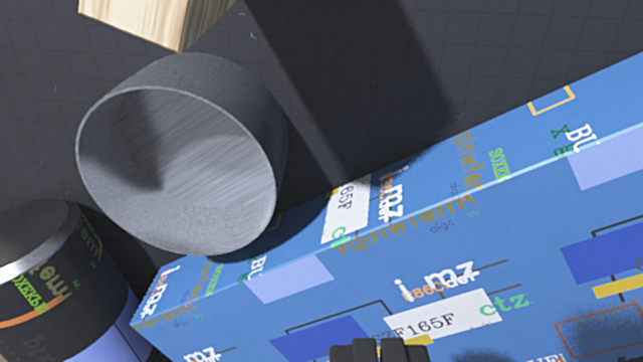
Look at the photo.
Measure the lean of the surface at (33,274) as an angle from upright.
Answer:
~38°.
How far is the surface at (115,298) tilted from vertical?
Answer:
~4°.
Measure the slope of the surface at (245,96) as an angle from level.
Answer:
~87°.
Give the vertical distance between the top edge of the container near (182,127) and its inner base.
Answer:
~3 centimeters.
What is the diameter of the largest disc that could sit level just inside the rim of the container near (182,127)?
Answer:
~8 centimeters.
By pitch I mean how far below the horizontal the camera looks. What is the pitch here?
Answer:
~54°.
